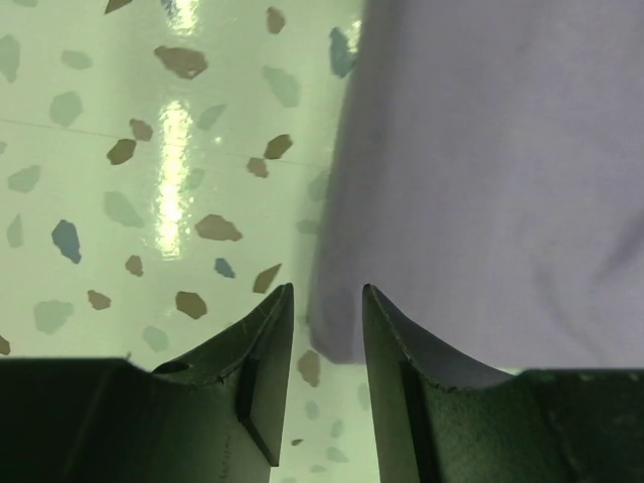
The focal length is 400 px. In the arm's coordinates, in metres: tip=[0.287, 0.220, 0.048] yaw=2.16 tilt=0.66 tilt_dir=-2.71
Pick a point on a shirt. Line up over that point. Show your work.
Shirt: pixel (503, 171)
Spot straight below the gripper: (316, 265)
Error right in the picture ≈ 0.091 m
Error up in the picture ≈ 0.044 m
Picture right, in the arm's axes = (cos(yaw), sin(yaw)) = (cos(2.16), sin(2.16)) = (-0.556, 0.831)
Picture up, in the arm's axes = (-sin(yaw), cos(yaw)) = (-0.831, -0.556)
Move = error right × picture right + error up × picture up = 0.091 × (-0.556, 0.831) + 0.044 × (-0.831, -0.556) = (-0.087, 0.051) m
Goal = tip + move = (0.287, 0.220) + (-0.087, 0.051) = (0.200, 0.271) m
Distance to move = √((-0.087)² + 0.051²) = 0.101 m
Lined up before moving (within 0.02 m)? 0.101 ≥ 0.02, so no
